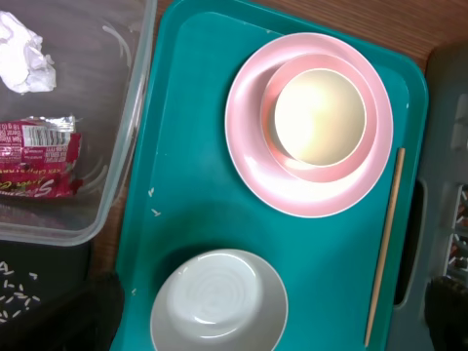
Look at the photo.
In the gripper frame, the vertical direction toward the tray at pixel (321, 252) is down.
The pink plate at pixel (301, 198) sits 24.0 cm from the gripper's fingertips.
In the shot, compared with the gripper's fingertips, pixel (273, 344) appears lower.
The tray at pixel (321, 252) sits 27.1 cm from the gripper's fingertips.
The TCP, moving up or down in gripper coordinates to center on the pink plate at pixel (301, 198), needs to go 9.5 cm down.
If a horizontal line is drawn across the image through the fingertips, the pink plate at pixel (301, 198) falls above it.
